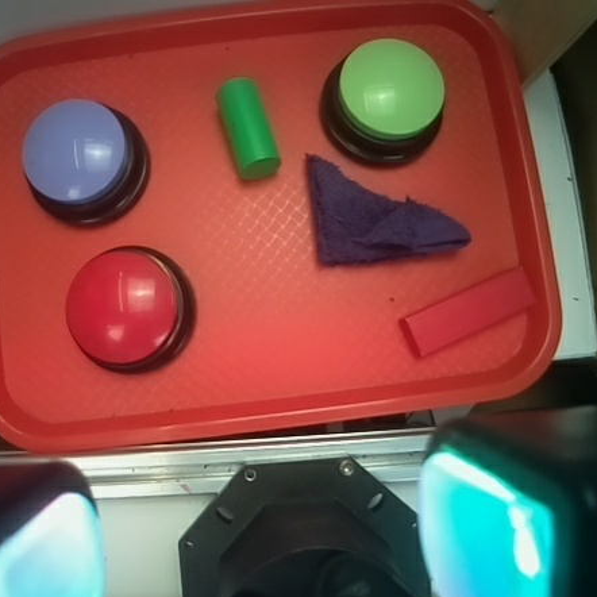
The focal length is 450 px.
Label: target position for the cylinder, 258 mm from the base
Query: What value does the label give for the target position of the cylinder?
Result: The label gives a value of 258 mm.
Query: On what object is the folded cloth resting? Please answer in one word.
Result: Tray
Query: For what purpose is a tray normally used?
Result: A tray is normally used for holding or carrying items.
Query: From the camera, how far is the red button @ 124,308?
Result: Roughly 27.8 centimeters from the viewpoint.
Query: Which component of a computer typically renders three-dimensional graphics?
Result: The graphics processing unit
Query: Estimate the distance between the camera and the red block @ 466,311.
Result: Approximately 30.2 centimeters.
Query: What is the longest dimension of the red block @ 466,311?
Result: Maybe 9.2 centimeters.
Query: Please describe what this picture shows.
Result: The picture shows a red tray holding three domed buttons, a green cylinder, a red block and a dark purple cloth, with parts of a gripper visible at the bottom edge.
